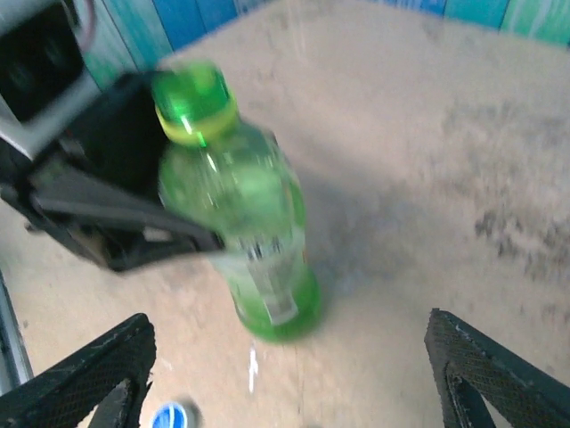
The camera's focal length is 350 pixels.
Which is closer, the small white scrap at 254,367 or the yellow-green cap at 197,107, to the gripper fingertips? -> The yellow-green cap.
Compute the depth of the green bottle at 226,177 in camera coordinates. I need it in cm. No need to be exact. -> Approx. 14 cm.
Is the green bottle at 226,177 left or right of the robot hand? -> Left.
